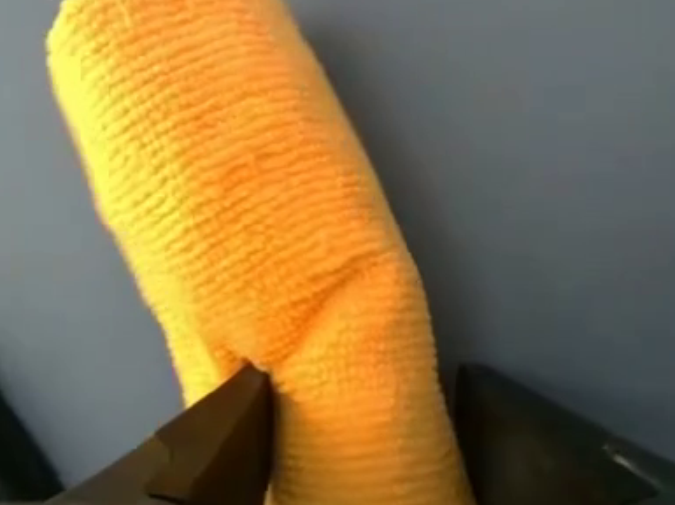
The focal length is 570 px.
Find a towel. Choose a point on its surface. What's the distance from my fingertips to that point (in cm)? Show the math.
Where the fingertips would meet: pixel (362, 391), depth ≈ 11.0 cm
Towel: pixel (269, 305), depth ≈ 9.1 cm
Forward = object depth - fingertip depth = 9.1 - 11.0 = -1.9 cm
Right of the fingertips ≈ -1.7 cm
Down from the fingertips ≈ -1.7 cm
Straight-line distance = sqrt(forward^2 + right^2 + down^2) = sqrt((-1.9)^2 + (-1.7)^2 + (-1.7)^2) = 3.1 cm
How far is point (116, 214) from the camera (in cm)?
9.5
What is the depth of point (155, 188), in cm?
9.0
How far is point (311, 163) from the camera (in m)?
0.091
